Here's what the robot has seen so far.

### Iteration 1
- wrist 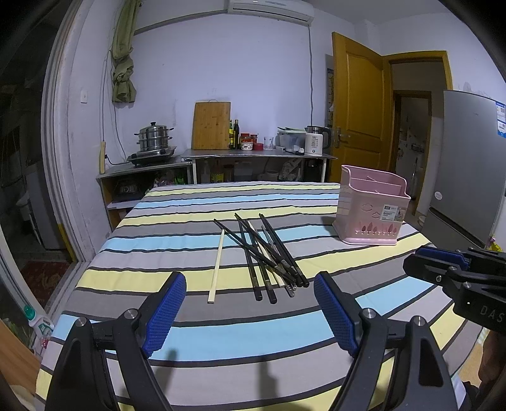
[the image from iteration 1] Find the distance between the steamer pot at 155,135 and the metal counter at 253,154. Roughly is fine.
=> 737mm

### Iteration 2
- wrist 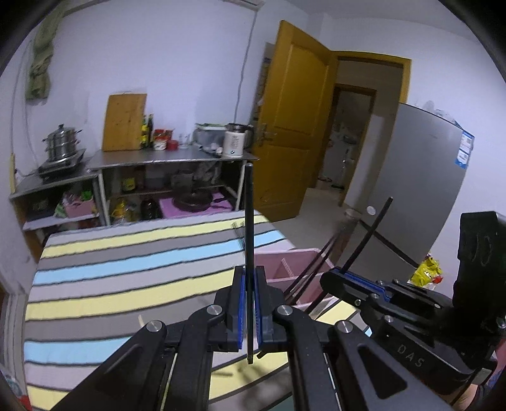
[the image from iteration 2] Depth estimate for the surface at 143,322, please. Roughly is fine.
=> 284mm
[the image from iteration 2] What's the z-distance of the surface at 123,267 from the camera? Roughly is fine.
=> 377mm
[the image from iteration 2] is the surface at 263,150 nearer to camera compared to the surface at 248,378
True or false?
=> false
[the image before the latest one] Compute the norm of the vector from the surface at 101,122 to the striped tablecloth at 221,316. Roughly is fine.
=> 1545mm
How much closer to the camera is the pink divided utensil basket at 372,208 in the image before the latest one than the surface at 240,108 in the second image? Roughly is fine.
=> 1247mm
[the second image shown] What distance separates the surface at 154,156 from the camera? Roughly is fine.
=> 1090mm
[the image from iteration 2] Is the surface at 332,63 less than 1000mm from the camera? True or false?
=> false
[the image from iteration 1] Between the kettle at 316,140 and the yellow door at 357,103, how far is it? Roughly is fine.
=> 648mm
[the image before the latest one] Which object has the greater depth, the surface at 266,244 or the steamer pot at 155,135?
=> the steamer pot at 155,135
